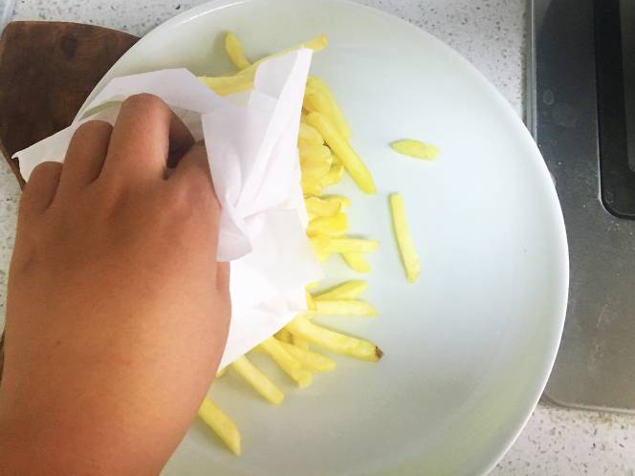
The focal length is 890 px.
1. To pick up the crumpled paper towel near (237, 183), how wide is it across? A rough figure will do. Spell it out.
One hundred twenty-six millimetres
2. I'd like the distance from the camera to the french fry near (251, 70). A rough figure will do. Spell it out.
Four hundred forty-one millimetres
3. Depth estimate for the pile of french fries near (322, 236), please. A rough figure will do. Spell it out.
Four hundred thirty-two millimetres
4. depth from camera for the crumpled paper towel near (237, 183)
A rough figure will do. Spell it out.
Three hundred eighty-four millimetres
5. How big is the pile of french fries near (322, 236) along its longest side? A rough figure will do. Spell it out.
Two hundred nine millimetres
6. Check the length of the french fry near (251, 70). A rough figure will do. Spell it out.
Sixty-one millimetres
